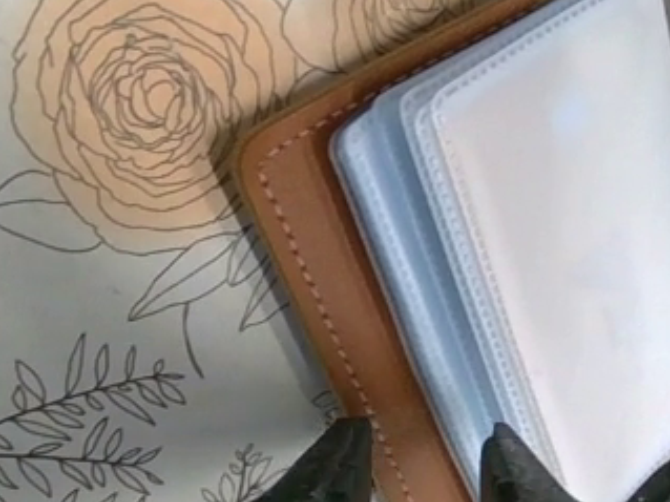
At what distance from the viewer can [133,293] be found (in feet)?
0.43

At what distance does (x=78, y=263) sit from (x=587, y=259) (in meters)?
0.08

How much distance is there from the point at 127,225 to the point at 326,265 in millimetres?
29

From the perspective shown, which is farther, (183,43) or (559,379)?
(559,379)

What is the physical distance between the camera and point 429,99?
0.423 feet

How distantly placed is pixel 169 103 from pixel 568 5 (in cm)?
6.4

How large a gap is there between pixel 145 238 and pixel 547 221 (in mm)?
63

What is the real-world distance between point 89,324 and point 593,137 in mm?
85

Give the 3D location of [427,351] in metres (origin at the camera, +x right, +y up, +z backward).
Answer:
(0.015, -0.016, -0.145)

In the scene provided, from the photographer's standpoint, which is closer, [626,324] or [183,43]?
[183,43]

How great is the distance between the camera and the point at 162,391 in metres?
0.14

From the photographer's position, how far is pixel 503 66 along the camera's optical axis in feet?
0.45

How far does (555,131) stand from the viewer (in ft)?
0.47

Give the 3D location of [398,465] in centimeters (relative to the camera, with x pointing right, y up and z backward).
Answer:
(1.1, -3.7, -15.4)

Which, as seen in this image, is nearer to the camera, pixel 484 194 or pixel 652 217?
pixel 484 194

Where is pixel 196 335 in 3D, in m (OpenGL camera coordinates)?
(-0.020, -0.013, -0.138)

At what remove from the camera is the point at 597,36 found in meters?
0.15

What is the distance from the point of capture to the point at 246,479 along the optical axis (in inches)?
5.76

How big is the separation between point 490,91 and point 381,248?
2.9cm

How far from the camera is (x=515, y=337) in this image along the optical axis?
14.6cm

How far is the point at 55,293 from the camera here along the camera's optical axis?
0.13m
